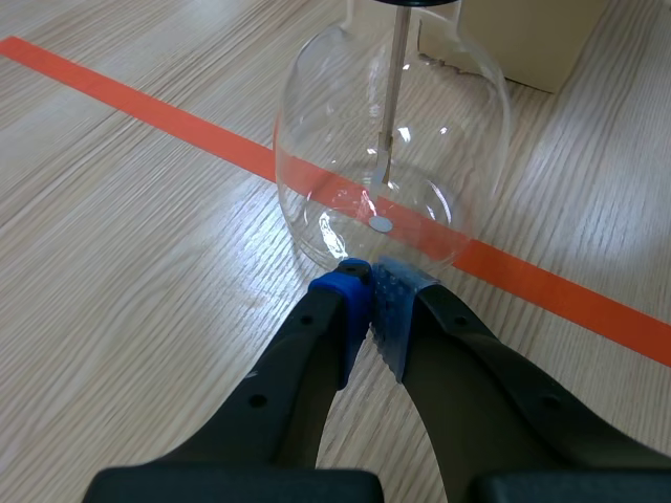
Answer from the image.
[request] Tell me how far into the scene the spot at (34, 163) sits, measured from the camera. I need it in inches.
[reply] 9.2 inches, roughly.
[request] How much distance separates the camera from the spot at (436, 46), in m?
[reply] Its depth is about 0.273 metres.
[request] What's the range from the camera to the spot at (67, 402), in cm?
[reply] The camera is 16.7 centimetres from the spot at (67, 402).
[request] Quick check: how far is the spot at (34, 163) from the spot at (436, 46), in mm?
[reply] roughly 259 millimetres
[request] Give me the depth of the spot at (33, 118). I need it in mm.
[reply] The spot at (33, 118) sits about 255 millimetres away.
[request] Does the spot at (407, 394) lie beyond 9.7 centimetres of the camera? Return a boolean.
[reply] True
